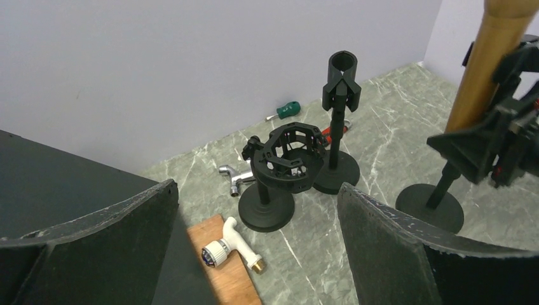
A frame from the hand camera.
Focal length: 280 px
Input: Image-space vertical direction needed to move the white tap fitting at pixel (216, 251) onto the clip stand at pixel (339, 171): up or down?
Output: Up
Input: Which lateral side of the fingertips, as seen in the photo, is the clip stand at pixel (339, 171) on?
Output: Right
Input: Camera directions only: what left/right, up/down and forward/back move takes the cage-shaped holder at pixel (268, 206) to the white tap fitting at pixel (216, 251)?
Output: 0.084 m to the left; 0.056 m down; 0.081 m back
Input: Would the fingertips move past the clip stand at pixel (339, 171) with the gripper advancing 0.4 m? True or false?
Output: True
